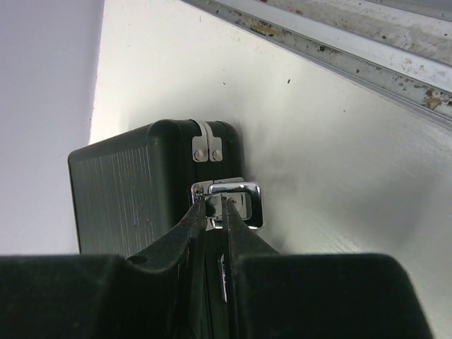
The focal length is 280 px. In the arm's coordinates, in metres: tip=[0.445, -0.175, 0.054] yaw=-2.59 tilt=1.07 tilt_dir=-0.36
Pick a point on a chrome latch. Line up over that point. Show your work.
Chrome latch: pixel (244, 193)
Where the gripper would land: (221, 206)
Offset right in the picture: about 0.004 m
Offset up in the picture: about 0.006 m
Picture right, in the arm's axes = (cos(yaw), sin(yaw)) = (cos(-2.59), sin(-2.59)) = (-0.852, -0.524)
Picture up, in the arm's axes = (-sin(yaw), cos(yaw)) = (0.524, -0.852)
Move = offset right * picture right + offset up * picture up = 0.004 * (-0.852, -0.524) + 0.006 * (0.524, -0.852) = (0.000, -0.007) m
Goal = tip + move = (0.445, -0.175) + (0.000, -0.007) = (0.445, -0.182) m
Distance to move = sqrt(0.000^2 + (-0.007)^2) = 0.007 m
Lined up before the move (within 0.02 m)? 0.007 < 0.02, so yes
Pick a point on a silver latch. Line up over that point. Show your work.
Silver latch: pixel (206, 146)
Where the gripper would land: (221, 206)
Offset right in the picture: about -0.016 m
Offset up in the picture: about 0.032 m
Picture right, in the arm's axes = (cos(yaw), sin(yaw)) = (cos(-2.59), sin(-2.59)) = (-0.852, -0.524)
Picture up, in the arm's axes = (-sin(yaw), cos(yaw)) = (0.524, -0.852)
Move = offset right * picture right + offset up * picture up = -0.016 * (-0.852, -0.524) + 0.032 * (0.524, -0.852) = (0.030, -0.019) m
Goal = tip + move = (0.445, -0.175) + (0.030, -0.019) = (0.475, -0.194) m
Distance to move = sqrt(0.030^2 + (-0.019)^2) = 0.036 m
Lined up before the move (within 0.02 m)? 0.036 >= 0.02, so no
